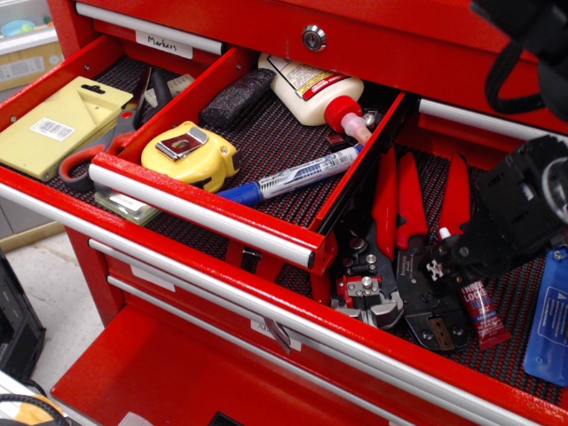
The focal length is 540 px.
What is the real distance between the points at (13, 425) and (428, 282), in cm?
24.7
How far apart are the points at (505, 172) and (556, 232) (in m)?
0.040
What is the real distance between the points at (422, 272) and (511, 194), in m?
0.084
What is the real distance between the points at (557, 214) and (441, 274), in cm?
7.0
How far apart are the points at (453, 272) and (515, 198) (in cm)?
5.3
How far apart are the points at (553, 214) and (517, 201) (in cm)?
2.6
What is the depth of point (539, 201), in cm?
27.5
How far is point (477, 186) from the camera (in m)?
0.311
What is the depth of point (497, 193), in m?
0.299
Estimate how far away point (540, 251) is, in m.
0.334
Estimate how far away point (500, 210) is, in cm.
30.0
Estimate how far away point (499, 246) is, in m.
0.298
